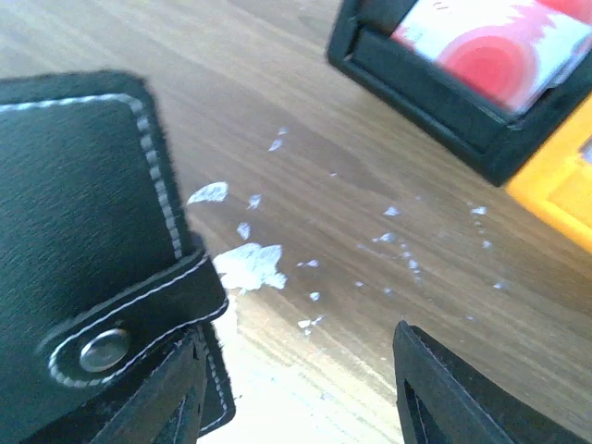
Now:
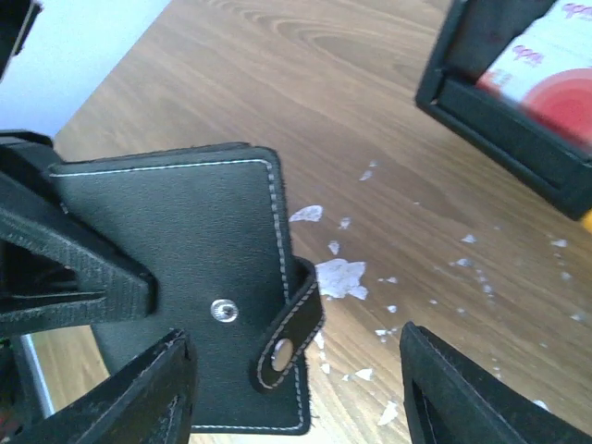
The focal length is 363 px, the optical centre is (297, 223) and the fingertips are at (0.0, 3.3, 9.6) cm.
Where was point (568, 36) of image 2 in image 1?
out of view
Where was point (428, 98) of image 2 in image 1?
[342, 52]
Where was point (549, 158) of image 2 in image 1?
[472, 120]
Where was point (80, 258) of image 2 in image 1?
out of view
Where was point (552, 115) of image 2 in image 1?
[471, 73]
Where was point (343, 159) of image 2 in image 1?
[248, 126]
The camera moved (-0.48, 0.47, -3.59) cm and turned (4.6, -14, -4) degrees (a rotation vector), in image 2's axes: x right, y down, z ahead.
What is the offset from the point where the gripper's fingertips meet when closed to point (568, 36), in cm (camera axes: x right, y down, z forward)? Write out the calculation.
Match in image 1: out of view, so can't triangulate
Estimated depth ≈ 21.6 cm
Right of the camera ≈ 16.3 cm
Down from the camera ≈ -11.3 cm
Offset = (right, down, depth) - fingertips = (16.3, -11.3, 21.6) - (0.0, 3.3, 9.6) = (16.3, -14.6, 12.0) cm
Between the fingers? no
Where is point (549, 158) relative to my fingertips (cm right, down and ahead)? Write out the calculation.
Match in image 1: (472, 120)
Lens distortion: small
Without the rotation = (472, 120) rotated by (-4.6, 14, 4) degrees = (601, 154)
Shift in x = 601 - 549 = 52 px
Pixels from centre = 601 - 297 = 304 px
Depth = (focal length · move right - pixels from centre · move ahead) / shift = (363 · (-0.48) - 304 · (-3.59)) / 52 = (-174.24 - (-1091.36)) / 52 = 917.12 / 52 = 17.6 cm
Right of the camera ≈ 12.4 cm
Down from the camera ≈ -3.2 cm
Offset = (right, down, depth) - fingertips = (12.4, -3.2, 17.6) - (0.0, 3.3, 9.6) = (12.4, -6.5, 8.0) cm
Between the fingers? no
